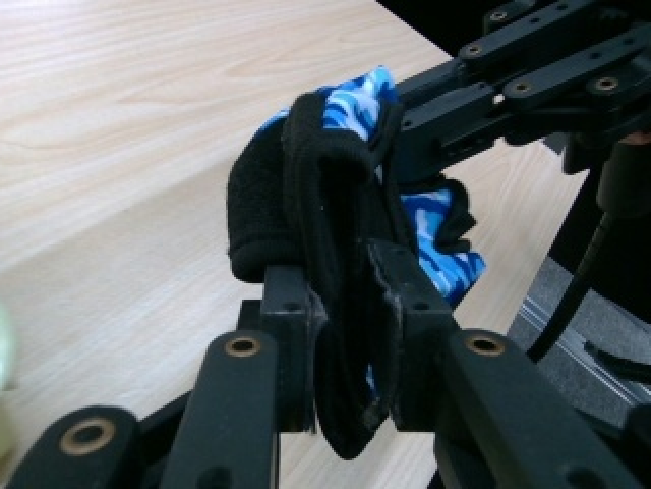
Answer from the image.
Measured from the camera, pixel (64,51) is 26.4 cm away.
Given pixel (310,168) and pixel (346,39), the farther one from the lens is pixel (346,39).
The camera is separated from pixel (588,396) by 123.6 cm.
